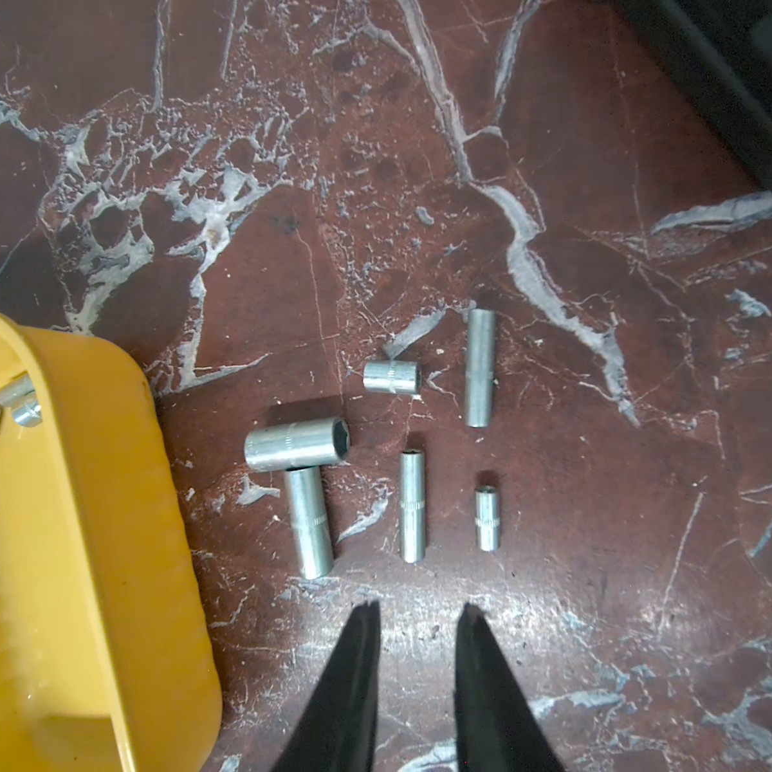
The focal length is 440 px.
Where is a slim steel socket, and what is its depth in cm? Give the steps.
Position in the image: (309, 443)
Endpoints: (244, 453), (349, 438)
Size in pixels = sqrt((349 - 244)**2 + (453 - 438)**2) = 106 px
Actual size ~ 5.0 cm
Depth = focal length * actual size / size in pixels = 440 * 5.0 / 106 = 20.8 cm
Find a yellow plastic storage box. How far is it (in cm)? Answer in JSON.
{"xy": [5, 558], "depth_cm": 26.1}
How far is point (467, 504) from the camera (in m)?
0.200
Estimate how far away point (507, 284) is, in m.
0.191
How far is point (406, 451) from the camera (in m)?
0.199
